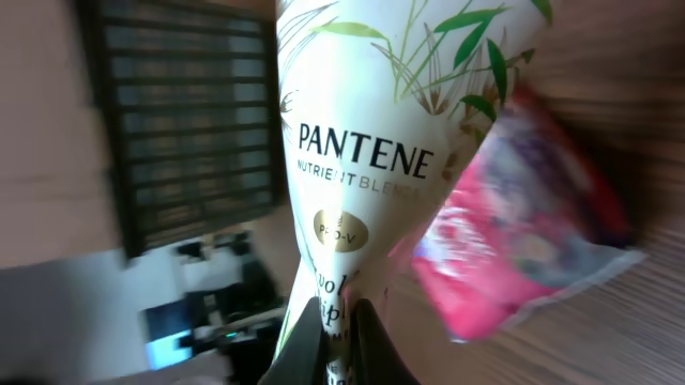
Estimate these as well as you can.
- straight-line distance the spot at (438, 131) to the tube seen at (353, 139) (metres): 0.020
- the spot at (256, 98) observed depth (metres): 0.570
- the tube seen at (353, 139) depth estimate (metres): 0.080
